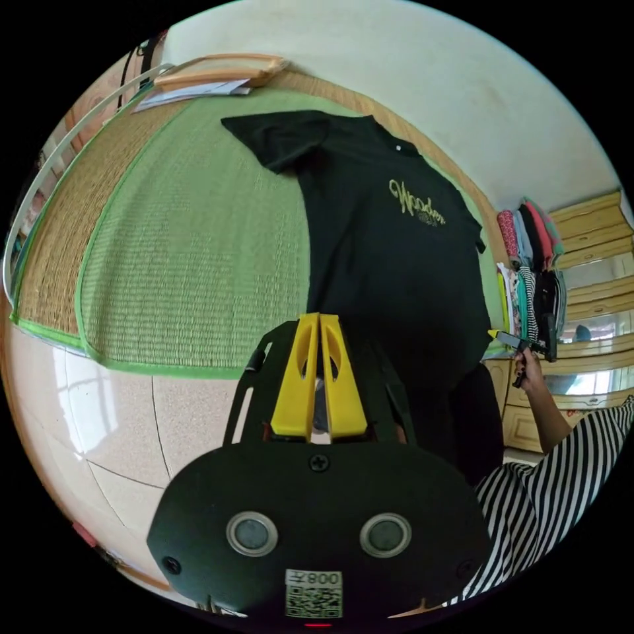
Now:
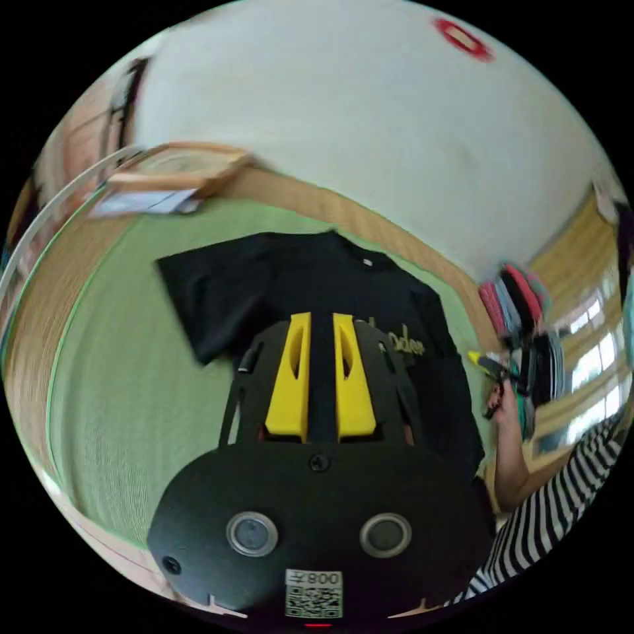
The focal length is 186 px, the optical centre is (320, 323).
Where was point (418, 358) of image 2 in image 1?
[439, 225]
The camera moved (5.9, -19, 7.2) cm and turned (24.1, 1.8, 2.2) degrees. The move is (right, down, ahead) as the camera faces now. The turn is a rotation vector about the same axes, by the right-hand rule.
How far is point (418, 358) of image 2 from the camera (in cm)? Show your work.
In image 1: (439, 225)
Lens distortion: too large to triangulate
Depth ~ 45.7 cm
